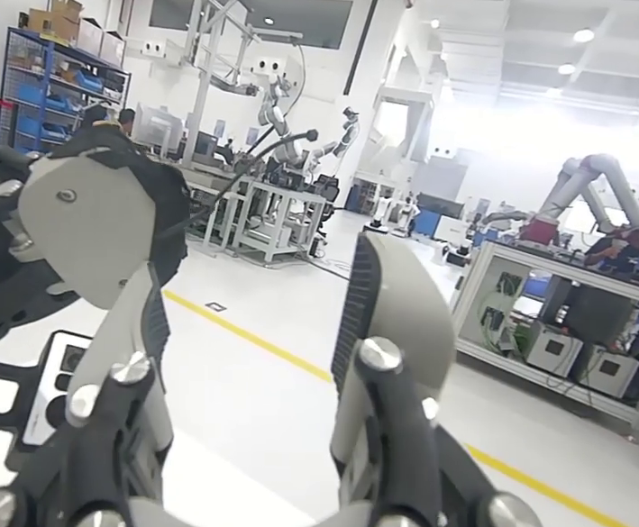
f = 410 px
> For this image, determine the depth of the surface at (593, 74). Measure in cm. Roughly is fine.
About 640 cm.
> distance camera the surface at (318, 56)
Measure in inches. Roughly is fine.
About 256 in.
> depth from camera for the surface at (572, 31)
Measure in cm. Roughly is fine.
About 582 cm.
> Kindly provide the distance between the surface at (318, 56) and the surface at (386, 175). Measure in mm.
About 2198 mm.
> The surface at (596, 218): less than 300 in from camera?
Yes.
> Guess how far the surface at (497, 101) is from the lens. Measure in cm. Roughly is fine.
About 670 cm.
